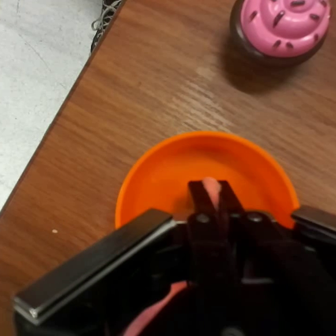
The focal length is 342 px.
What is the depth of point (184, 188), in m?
0.20
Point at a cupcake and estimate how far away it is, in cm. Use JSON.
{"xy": [285, 27], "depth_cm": 16.3}
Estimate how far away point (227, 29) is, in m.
0.21
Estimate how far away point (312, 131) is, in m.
0.20
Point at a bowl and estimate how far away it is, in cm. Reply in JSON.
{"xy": [157, 161], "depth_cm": 19.2}
